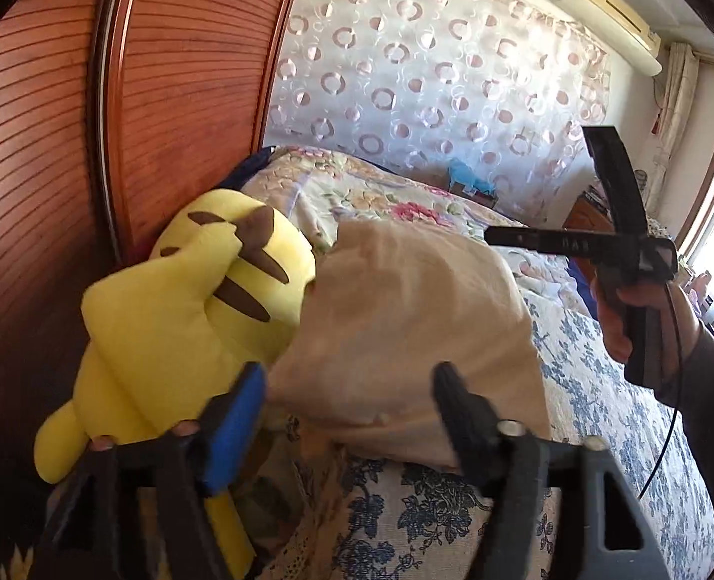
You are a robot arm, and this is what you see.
- the yellow plush toy at (170, 325) depth (from camera): 0.2 m
- farther target (the circle-patterned curtain at (430, 56), the folded beige garment at (405, 315)): the circle-patterned curtain
- the surface at (441, 64) depth: 1.4 m
- distance camera to the surface at (290, 243): 0.4 m
- the surface at (561, 95) depth (from camera): 1.3 m
